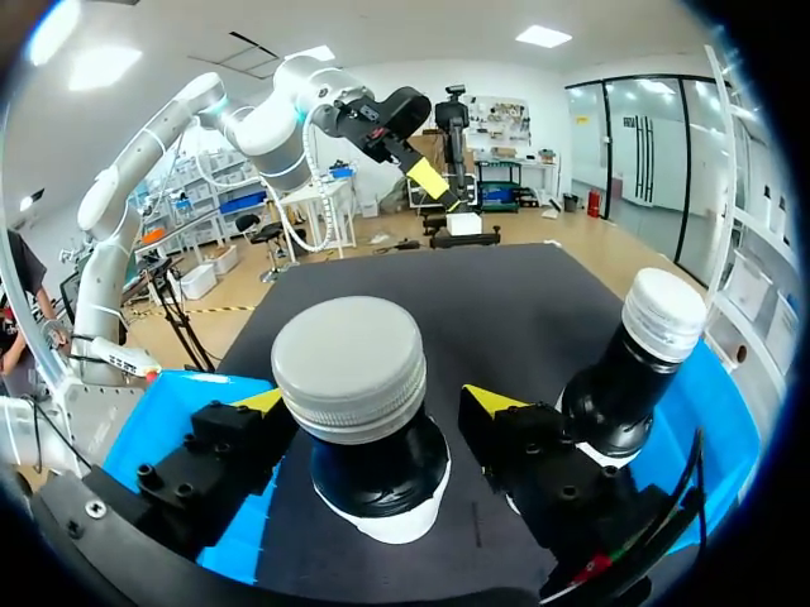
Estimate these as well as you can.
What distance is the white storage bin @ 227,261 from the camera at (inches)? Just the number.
106.1
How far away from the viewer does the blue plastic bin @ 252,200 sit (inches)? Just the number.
140.7
